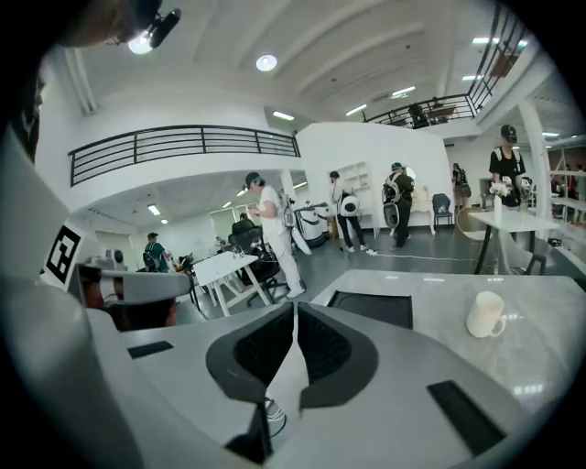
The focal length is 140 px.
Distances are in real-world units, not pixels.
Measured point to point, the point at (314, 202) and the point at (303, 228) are 4.3 feet apart.
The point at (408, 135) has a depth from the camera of 7.2 feet.
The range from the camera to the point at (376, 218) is 10.6 feet.
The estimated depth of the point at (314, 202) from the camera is 14.6 feet.
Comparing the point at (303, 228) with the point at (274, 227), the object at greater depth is the point at (303, 228).
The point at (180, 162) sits 6.9 feet from the camera.
